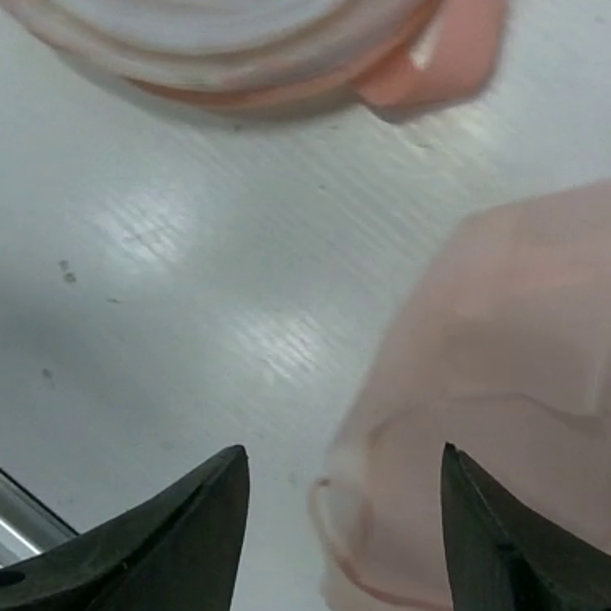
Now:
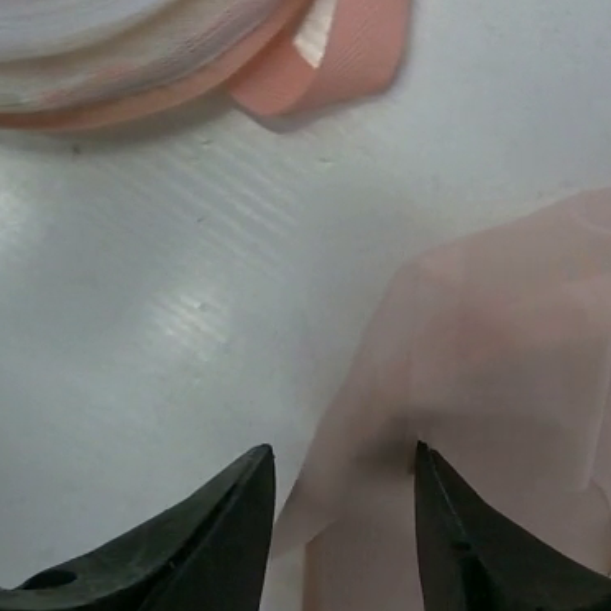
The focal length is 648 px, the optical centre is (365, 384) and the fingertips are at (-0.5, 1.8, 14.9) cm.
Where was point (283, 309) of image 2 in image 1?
[376, 260]
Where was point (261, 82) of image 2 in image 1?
[380, 81]
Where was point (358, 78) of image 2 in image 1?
[455, 82]
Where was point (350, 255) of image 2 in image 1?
[434, 222]
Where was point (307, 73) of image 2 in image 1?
[415, 75]
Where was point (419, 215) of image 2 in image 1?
[493, 194]
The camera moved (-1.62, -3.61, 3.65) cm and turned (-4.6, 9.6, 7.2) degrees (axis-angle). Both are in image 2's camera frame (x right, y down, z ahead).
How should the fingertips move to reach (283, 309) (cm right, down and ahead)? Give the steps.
In image 1: (376, 260)
Lens distortion: small
With the camera's turn undone = (376, 260) rotated by (4.6, -9.6, -7.2) degrees = (246, 210)
Shift in y = 210 - 309 = -99 px
Pixels from centre = 210 - 384 = -174 px
Depth = (focal length * move down - pixels from centre * move ahead) / shift = (648 * (-3.61) - (-174) * 3.65) / (-99) = (-2339.28 - (-635.1)) / (-99) = -1704.18 / (-99) = 17.2 cm
Right of the camera = (x - centre x) * depth / focal length = (283 - 365) * 17.2 / 648 = -2.2 cm
Down from the camera = (y - centre y) * depth / focal length = (309 - 384) * 17.2 / 648 = -2.0 cm
From the fingertips = (right, down, depth) - fingertips = (-2.2, -2.0, 17.2) - (-0.5, 1.8, 14.9) = (-1.7, -3.8, 2.3) cm
Between the fingers? no
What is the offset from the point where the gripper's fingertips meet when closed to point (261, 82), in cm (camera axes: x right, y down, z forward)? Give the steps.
In image 1: (380, 81)
Lens distortion: small
With the camera's turn undone = (380, 81) rotated by (4.6, -9.6, -7.2) degrees = (225, 17)
Shift in y = 17 - 82 = -65 px
Pixels from centre = 17 - 384 = -367 px
Depth = (focal length * move down - pixels from centre * move ahead) / shift = (648 * (-3.61) - (-367) * 3.65) / (-65) = (-2339.28 - (-1339.55)) / (-65) = -999.73 / (-65) = 15.4 cm
Right of the camera = (x - centre x) * depth / focal length = (261 - 365) * 15.4 / 648 = -2.5 cm
Down from the camera = (y - centre y) * depth / focal length = (82 - 384) * 15.4 / 648 = -7.2 cm
From the fingertips = (right, down, depth) - fingertips = (-2.5, -7.2, 15.4) - (-0.5, 1.8, 14.9) = (-2.0, -9.0, 0.5) cm
Between the fingers? no
